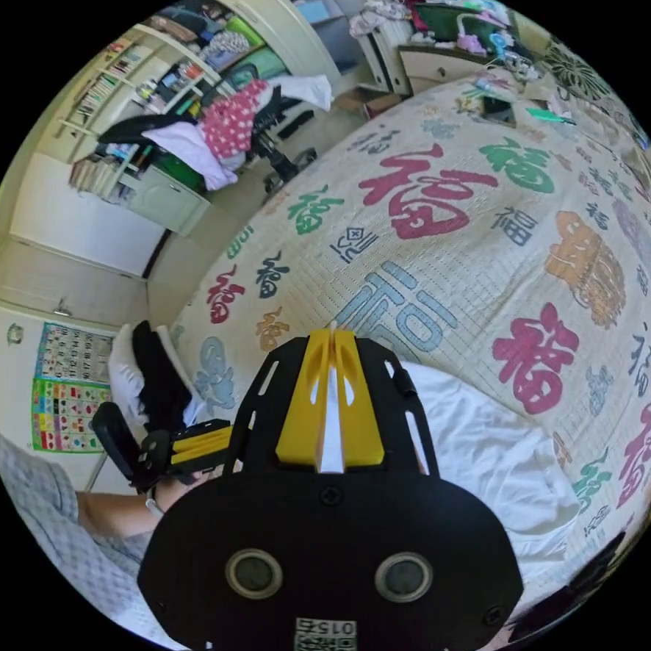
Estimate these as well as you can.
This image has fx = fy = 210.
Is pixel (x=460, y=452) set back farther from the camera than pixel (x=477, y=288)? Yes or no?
no

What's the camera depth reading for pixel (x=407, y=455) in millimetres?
54 millimetres

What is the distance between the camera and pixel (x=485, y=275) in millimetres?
208 millimetres

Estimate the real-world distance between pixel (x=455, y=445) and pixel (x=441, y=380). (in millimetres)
79 millimetres

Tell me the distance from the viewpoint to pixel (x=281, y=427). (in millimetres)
65 millimetres

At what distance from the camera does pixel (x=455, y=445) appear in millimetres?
183 millimetres

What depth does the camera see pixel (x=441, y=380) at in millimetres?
209 millimetres

